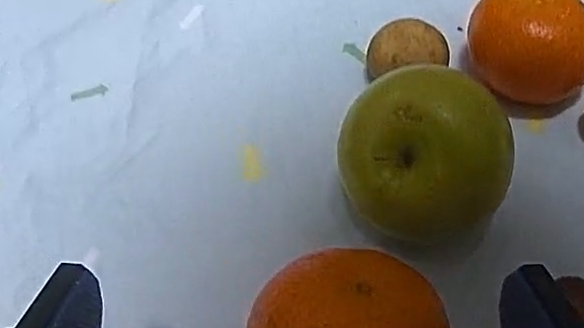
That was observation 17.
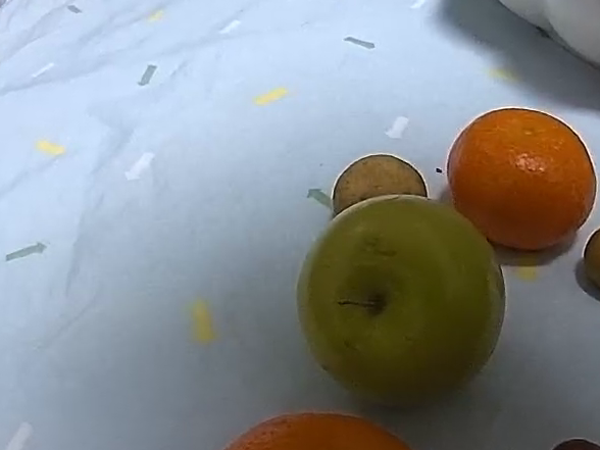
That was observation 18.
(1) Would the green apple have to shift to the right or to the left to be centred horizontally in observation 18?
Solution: left
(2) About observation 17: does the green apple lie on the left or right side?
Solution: right
